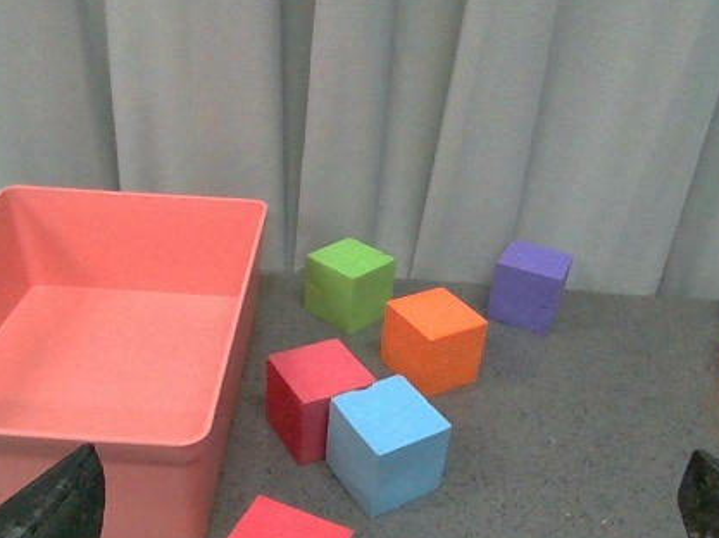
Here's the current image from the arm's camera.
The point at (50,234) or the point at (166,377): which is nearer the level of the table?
The point at (166,377).
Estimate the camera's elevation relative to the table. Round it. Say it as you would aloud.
Thirty-four centimetres.
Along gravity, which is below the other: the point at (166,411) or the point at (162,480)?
The point at (166,411).
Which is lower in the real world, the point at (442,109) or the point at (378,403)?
The point at (378,403).
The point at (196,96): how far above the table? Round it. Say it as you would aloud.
Eighteen centimetres.
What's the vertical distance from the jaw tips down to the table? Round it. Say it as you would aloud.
Twenty-seven centimetres.
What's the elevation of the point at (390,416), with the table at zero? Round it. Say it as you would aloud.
Six centimetres.
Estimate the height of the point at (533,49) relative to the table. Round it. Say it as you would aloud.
Twenty-four centimetres.
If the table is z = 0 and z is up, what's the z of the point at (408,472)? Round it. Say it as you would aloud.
Three centimetres.
